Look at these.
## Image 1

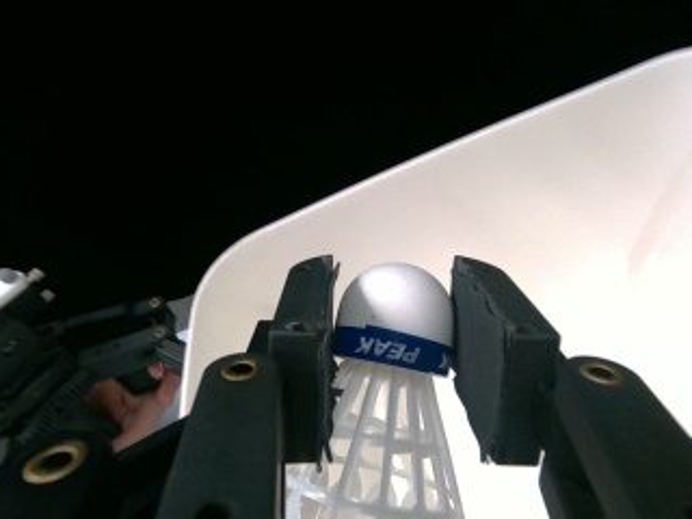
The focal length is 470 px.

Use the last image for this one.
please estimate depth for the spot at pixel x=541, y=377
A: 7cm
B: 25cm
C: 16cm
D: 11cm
A

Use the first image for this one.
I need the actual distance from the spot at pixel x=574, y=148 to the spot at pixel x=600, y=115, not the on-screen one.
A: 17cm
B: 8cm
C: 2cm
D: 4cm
C

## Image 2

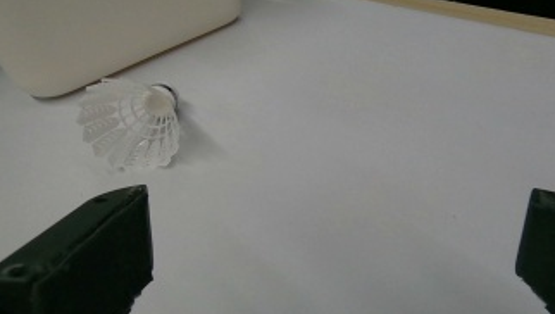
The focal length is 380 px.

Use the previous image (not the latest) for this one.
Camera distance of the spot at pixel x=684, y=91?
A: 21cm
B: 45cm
A

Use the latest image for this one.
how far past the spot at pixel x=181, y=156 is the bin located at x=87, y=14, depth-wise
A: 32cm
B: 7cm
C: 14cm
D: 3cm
B

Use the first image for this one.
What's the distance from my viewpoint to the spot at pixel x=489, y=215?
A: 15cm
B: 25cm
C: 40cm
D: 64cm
B

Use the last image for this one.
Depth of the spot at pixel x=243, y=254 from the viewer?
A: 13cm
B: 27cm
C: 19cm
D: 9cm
C

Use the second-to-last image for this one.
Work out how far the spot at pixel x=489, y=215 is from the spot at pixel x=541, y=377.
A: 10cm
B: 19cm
B

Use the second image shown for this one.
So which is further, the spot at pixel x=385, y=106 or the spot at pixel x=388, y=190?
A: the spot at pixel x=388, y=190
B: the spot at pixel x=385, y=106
B

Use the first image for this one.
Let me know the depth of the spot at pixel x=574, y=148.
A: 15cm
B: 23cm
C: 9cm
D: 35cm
B

